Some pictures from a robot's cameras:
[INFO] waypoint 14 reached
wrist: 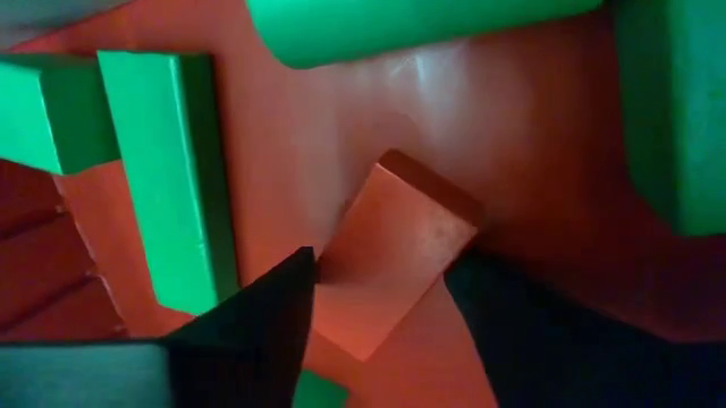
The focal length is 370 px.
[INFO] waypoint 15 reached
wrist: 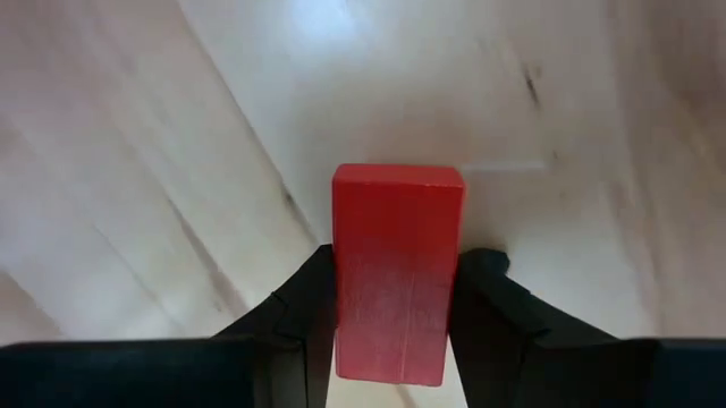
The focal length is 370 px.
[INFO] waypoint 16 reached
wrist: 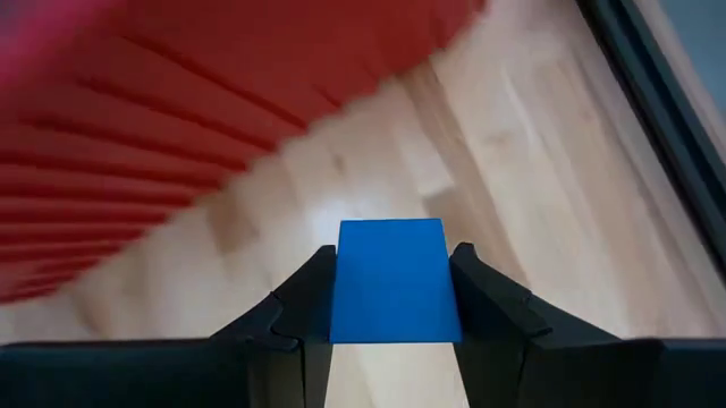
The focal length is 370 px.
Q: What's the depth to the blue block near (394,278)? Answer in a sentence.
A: The camera is 9.4 centimeters from the blue block near (394,278).
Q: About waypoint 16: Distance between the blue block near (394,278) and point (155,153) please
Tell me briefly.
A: Approximately 17.9 centimeters.
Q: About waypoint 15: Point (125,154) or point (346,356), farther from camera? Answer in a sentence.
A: Point (125,154) is farther.
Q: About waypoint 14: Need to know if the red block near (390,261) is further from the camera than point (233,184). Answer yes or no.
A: no
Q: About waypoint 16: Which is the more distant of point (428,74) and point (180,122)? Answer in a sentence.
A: The more distant is point (428,74).
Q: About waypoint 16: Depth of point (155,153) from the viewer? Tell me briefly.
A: Maybe 21.1 centimeters.
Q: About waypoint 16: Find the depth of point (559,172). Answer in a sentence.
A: It's roughly 25.5 centimeters from the lens.
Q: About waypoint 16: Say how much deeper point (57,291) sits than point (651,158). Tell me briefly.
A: 14.0 centimeters farther.
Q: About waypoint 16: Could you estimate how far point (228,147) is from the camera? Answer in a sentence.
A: That's 25.5 centimeters.
